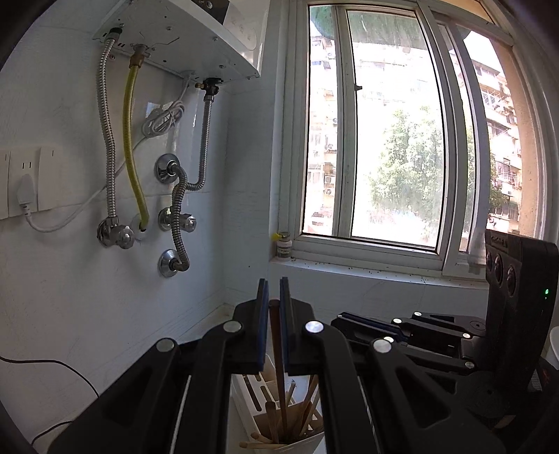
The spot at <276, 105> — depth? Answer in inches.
It's about 20.5 inches away.
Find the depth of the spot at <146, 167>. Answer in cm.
It's about 34.3 centimeters away.
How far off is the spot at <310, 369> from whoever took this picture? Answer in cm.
Somewhere near 6.2 centimeters.
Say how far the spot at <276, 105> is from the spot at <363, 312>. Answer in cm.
Close to 61.9 centimeters.
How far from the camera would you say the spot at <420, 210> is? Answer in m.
The camera is 0.532 meters from the spot at <420, 210>.
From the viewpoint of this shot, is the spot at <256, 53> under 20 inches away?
Yep.
